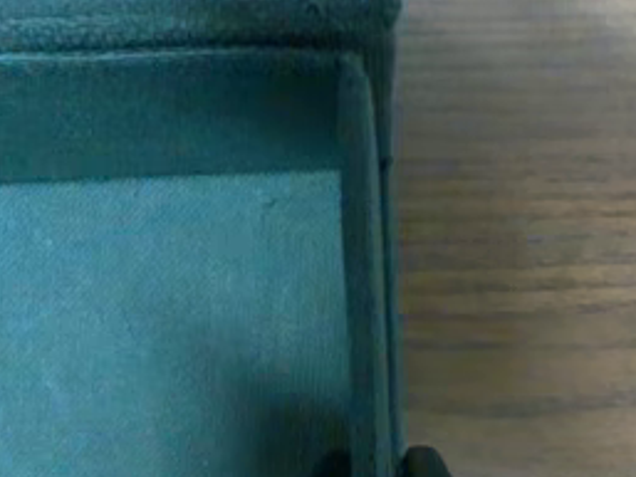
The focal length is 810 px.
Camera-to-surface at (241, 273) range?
Depth: 18.9 centimetres.
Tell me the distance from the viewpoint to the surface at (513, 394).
It's roughly 19.9 centimetres from the lens.
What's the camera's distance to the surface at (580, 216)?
Looks like 21.7 centimetres.
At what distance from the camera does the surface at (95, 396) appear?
Approximately 18.6 centimetres.
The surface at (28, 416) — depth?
Approximately 18.6 centimetres.
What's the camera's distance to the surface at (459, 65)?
About 23.7 centimetres.
